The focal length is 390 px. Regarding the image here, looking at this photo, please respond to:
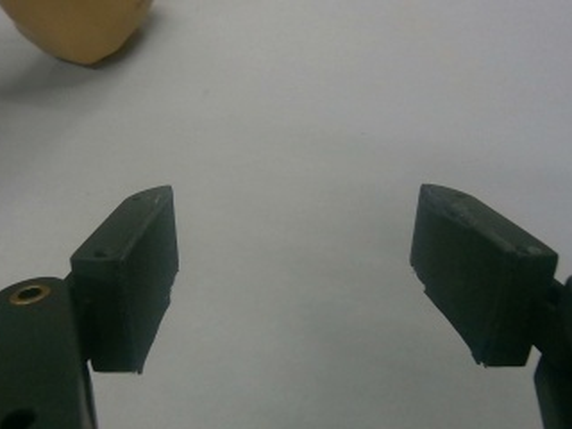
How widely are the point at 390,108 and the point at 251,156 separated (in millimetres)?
73

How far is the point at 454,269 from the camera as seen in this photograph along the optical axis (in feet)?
0.289

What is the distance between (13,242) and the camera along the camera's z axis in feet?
0.577

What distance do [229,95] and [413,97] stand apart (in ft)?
0.314

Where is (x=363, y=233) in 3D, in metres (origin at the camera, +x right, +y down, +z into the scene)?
(0.032, 0.008, 0.162)

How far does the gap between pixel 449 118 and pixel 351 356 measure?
0.121m

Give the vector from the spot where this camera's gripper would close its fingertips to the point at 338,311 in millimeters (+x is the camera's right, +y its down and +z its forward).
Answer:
(16, 30, 35)

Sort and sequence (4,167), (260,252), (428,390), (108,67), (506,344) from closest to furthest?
(506,344), (428,390), (260,252), (4,167), (108,67)

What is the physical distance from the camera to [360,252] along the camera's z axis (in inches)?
6.23

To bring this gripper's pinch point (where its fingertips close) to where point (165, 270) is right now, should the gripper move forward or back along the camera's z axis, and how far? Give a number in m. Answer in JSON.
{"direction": "back", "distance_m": 0.021}

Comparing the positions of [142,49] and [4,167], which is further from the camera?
[142,49]

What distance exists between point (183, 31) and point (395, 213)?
0.179 meters

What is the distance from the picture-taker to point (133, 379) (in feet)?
0.461

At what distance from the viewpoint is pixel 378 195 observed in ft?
0.561

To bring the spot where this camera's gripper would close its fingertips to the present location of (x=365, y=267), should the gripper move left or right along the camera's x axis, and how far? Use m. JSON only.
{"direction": "right", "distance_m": 0.028}

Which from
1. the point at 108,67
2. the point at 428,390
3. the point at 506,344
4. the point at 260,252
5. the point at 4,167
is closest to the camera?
the point at 506,344

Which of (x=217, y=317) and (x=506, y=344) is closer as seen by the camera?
(x=506, y=344)

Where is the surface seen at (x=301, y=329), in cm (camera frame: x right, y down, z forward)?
(0.5, 4.3, 14.5)

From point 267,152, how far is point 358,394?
0.112 m

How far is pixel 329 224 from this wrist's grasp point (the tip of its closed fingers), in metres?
0.055

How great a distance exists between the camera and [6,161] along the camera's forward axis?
0.202m

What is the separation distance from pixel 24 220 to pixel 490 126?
226mm

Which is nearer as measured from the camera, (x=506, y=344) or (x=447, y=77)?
(x=506, y=344)

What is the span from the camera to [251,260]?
16.1 centimetres

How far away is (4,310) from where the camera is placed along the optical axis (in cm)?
6.2

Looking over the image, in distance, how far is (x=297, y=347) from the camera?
0.142m

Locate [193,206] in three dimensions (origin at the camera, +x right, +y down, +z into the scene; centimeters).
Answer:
(-4.2, -0.4, 17.7)
